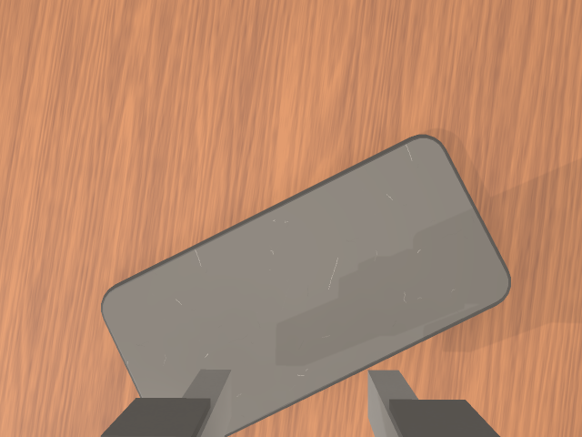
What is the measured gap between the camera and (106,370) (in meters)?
0.171

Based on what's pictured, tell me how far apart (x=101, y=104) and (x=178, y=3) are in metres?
0.055

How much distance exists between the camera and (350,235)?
0.161 metres

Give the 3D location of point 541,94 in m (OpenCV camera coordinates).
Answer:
(0.104, -0.051, 0.167)

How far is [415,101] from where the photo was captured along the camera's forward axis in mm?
169

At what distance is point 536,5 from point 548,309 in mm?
126

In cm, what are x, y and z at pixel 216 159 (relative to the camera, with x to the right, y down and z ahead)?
(-3.1, -2.5, 17.2)

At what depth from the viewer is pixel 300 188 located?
170mm

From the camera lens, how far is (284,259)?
16.1cm

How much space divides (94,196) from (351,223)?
11.0 centimetres

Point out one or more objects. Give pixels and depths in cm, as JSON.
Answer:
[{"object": "phone", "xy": [314, 285], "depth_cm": 16.1}]

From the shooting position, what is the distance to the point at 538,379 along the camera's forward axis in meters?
0.165

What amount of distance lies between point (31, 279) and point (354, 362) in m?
0.140

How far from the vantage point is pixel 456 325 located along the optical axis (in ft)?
0.546

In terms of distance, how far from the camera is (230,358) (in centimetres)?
16.1
